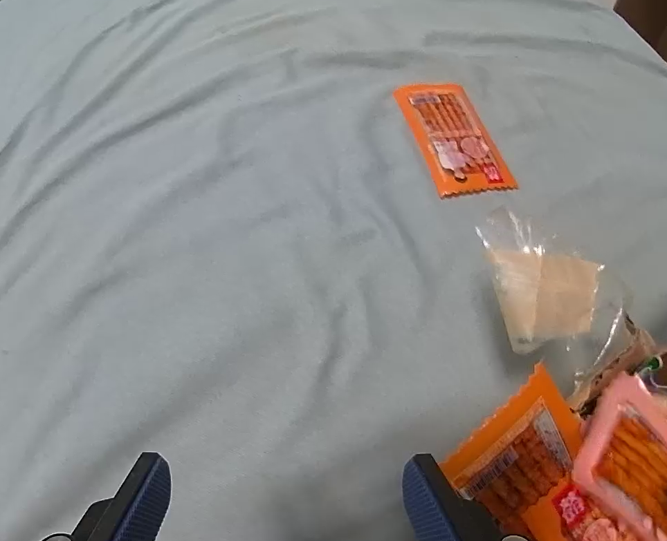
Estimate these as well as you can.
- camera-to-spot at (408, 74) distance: 0.310 m.
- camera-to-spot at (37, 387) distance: 0.204 m.
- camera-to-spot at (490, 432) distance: 0.141 m.
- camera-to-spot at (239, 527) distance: 0.179 m.
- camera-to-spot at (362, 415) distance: 0.207 m.
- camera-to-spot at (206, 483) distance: 0.188 m.
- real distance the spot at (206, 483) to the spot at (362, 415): 0.088 m.
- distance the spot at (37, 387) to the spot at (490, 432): 0.246 m.
